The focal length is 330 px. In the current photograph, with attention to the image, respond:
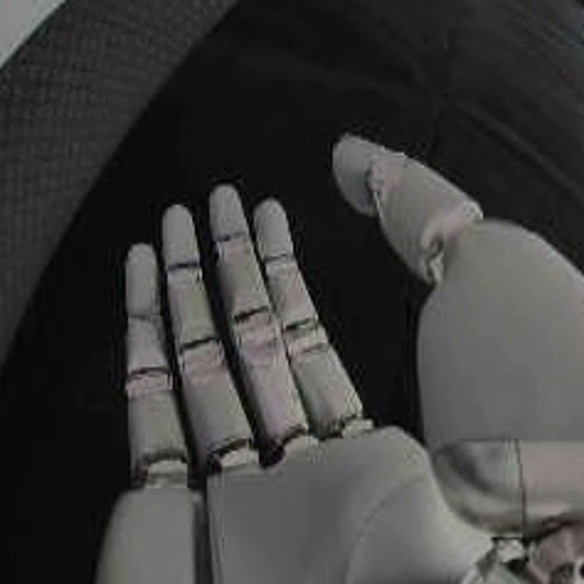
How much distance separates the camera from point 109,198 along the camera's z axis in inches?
9.67

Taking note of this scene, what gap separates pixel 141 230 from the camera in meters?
0.252

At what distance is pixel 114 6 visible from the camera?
0.538ft

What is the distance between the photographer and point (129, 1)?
173mm

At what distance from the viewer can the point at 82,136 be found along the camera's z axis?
7.88 inches
